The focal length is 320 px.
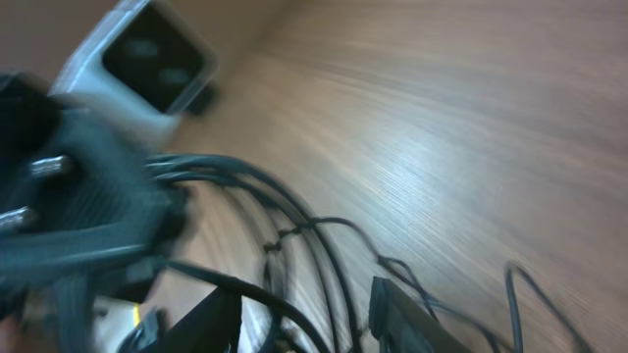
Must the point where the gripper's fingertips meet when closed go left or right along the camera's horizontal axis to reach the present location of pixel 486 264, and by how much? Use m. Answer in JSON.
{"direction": "right", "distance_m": 0.155}

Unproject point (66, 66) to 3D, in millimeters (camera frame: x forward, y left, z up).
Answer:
(615, 478, 214)

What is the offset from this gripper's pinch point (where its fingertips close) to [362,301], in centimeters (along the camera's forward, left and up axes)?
(23.4, -5.4, -9.5)

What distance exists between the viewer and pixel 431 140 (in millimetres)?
369

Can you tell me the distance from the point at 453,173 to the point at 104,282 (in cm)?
32.0

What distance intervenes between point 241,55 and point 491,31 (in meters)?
0.558

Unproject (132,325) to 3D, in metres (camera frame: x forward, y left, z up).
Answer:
(0.523, 0.295, -0.248)

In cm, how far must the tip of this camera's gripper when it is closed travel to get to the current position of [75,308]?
7.6

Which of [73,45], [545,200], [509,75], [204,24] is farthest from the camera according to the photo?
[204,24]

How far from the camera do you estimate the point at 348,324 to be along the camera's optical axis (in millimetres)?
324

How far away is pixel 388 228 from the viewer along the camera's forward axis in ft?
1.146

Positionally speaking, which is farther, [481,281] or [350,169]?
[350,169]

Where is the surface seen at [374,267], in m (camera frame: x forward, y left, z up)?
(0.338, -0.067, -0.097)

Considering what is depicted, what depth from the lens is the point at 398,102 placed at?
1.389 feet

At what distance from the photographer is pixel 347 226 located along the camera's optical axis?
1.249ft

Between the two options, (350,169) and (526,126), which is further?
(350,169)

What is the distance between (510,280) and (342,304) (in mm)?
160

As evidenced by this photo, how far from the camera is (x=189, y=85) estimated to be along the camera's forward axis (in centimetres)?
16.4

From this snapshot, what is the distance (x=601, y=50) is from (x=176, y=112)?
1.274 feet

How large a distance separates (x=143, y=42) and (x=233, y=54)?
0.666m

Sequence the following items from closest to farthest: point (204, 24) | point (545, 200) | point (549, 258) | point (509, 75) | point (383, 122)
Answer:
point (549, 258) < point (545, 200) < point (509, 75) < point (383, 122) < point (204, 24)

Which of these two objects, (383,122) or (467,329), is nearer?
(467,329)

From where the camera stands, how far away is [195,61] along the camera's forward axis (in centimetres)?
16.1

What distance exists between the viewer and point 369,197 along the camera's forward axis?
381 mm

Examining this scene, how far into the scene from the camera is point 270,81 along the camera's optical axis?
645 millimetres

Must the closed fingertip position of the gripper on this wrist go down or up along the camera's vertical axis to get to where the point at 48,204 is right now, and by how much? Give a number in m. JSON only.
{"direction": "up", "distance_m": 0.025}

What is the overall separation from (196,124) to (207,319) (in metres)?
0.750
